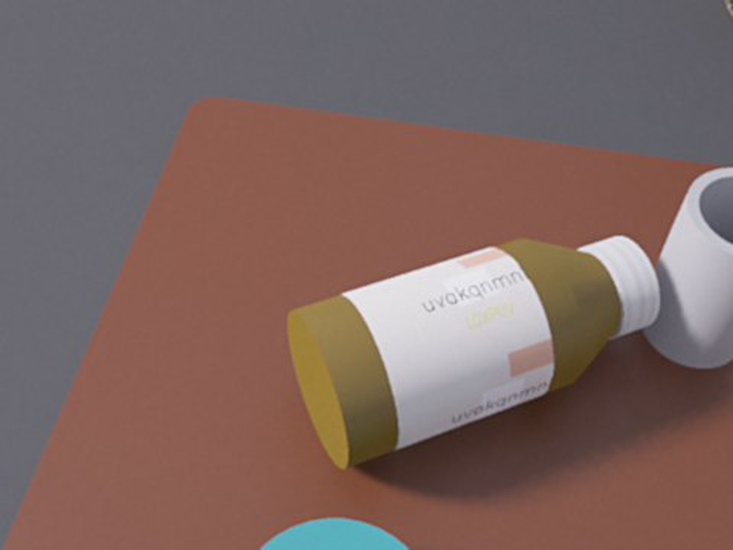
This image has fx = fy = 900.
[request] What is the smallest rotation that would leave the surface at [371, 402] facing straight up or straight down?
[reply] 50°.
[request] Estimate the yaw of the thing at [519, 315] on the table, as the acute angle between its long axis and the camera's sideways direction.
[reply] 23°.
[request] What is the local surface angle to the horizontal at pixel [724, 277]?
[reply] 90°.
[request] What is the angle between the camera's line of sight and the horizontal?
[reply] 51°.
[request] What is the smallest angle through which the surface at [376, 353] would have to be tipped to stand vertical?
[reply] 69°.
